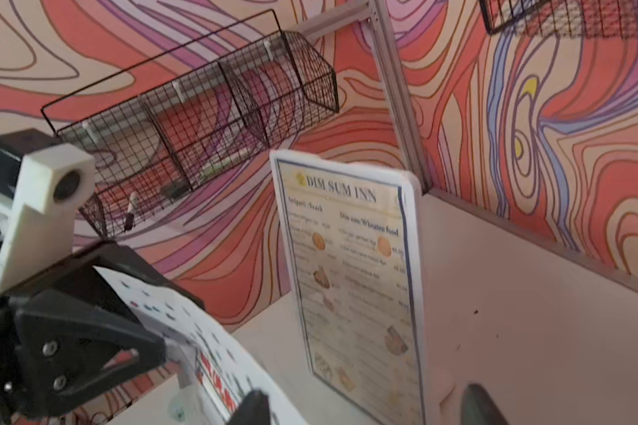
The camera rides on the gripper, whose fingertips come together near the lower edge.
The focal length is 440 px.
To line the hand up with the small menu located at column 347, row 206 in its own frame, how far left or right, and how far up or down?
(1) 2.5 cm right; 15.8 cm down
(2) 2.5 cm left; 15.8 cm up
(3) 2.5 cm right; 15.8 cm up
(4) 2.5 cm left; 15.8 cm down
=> 4
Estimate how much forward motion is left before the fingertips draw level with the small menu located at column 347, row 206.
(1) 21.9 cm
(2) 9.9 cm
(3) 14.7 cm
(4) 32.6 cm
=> 4
